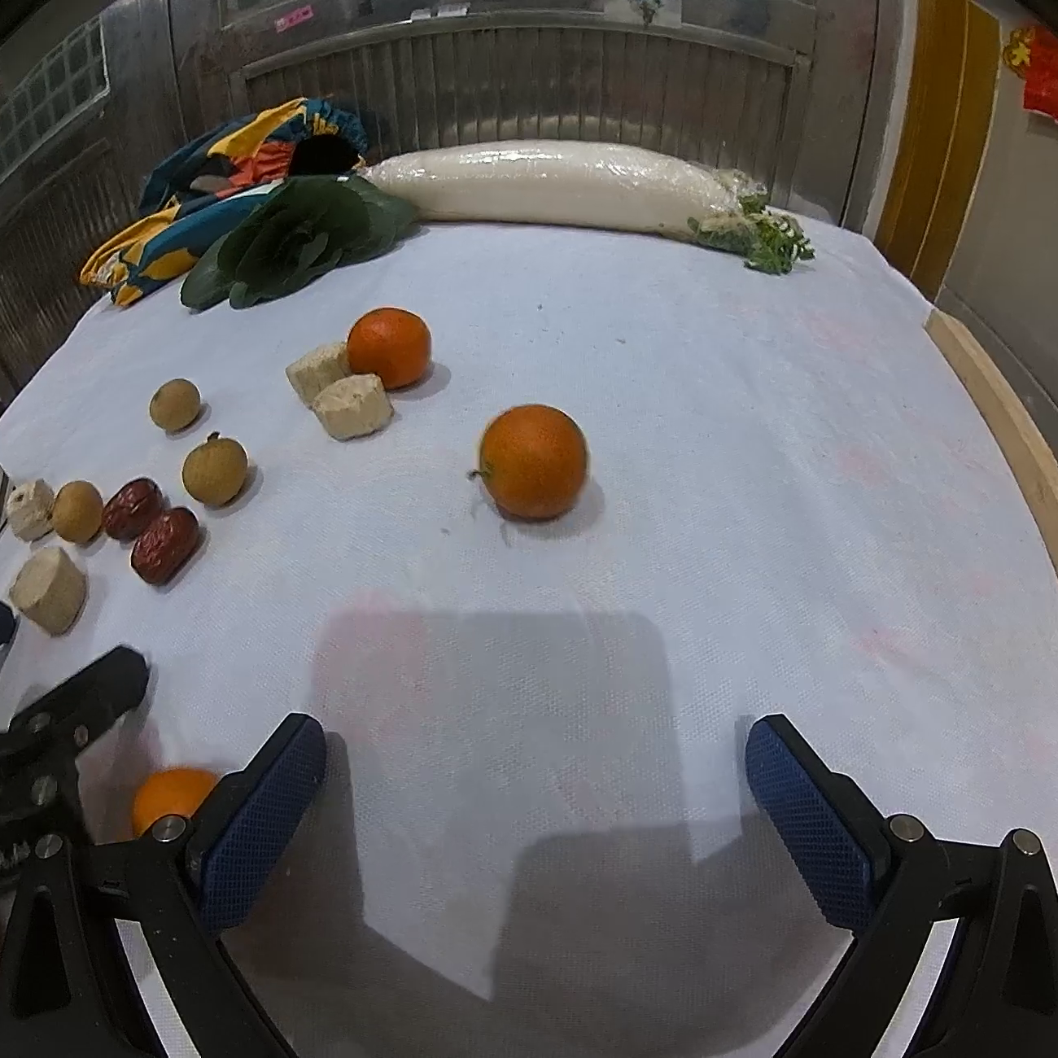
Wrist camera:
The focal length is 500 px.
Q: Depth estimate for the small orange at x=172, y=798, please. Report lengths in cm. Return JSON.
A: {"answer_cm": 7.9}
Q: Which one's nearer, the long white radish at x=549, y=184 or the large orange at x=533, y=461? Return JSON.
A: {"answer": "large orange"}
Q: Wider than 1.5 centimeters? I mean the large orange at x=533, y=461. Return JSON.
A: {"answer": true}
